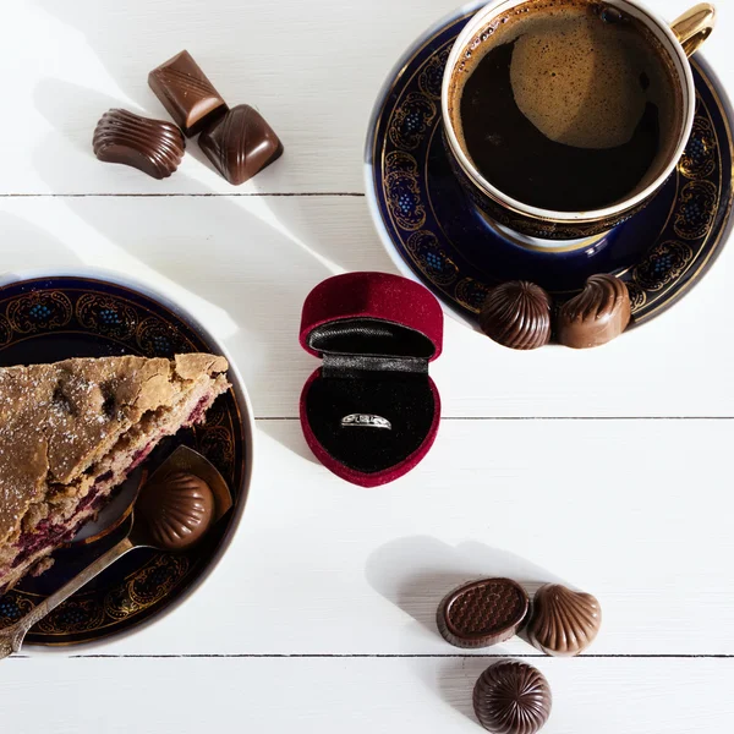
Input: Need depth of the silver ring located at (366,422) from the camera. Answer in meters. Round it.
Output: Around 0.49 m.
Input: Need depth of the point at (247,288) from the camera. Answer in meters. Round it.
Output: Around 0.52 m.
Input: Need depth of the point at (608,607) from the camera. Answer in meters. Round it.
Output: Around 0.51 m.
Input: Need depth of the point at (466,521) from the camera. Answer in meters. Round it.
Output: Around 0.51 m.
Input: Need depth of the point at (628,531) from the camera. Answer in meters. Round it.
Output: Around 0.52 m.
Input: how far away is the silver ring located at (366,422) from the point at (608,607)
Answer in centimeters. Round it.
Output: Around 12 cm.
